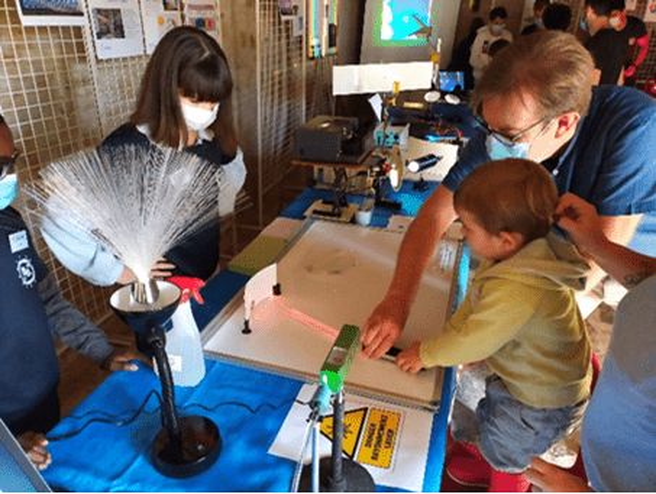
- I'd like to know the width of the child wearing face mask at (175, 125).
(a) 56 cm
(b) 148 cm
(c) 91 cm
(d) 35 cm
- d
- I need to know which is nearer the camera, the child wearing face mask at (175, 125) or the power cord.
(a) the child wearing face mask
(b) the power cord
- b
- Along its longest axis, how long is the eyeglasses at (503, 136)?
(a) 14 cm
(b) 70 cm
(c) 32 cm
(d) 153 cm
- a
